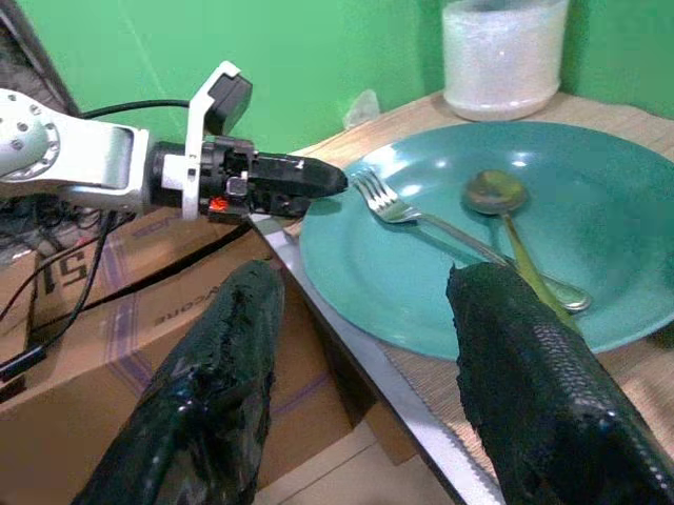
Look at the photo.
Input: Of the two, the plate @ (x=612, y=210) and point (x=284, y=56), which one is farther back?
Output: Point (x=284, y=56).
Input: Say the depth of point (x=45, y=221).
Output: 99.0 centimetres.
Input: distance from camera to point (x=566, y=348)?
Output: 6.4 centimetres.
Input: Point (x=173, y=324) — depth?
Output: 56.7 centimetres.
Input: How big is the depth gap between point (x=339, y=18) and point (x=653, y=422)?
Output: 23.9 centimetres.
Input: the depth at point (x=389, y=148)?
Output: 35.4 centimetres.
